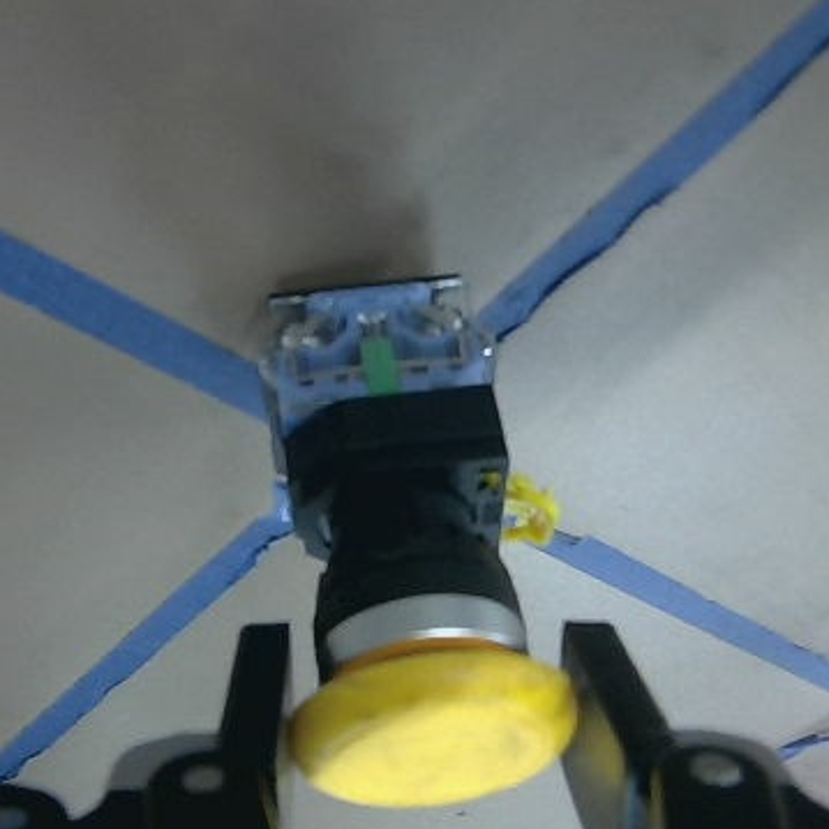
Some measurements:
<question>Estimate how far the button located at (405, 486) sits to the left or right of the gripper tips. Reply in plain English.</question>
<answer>Maybe 0.4 centimeters to the left.</answer>
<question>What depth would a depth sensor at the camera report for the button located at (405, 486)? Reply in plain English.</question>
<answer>The depth is 14.8 centimeters.</answer>
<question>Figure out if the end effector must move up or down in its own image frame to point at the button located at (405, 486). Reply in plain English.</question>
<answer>Shift up, then it points at the button located at (405, 486).</answer>
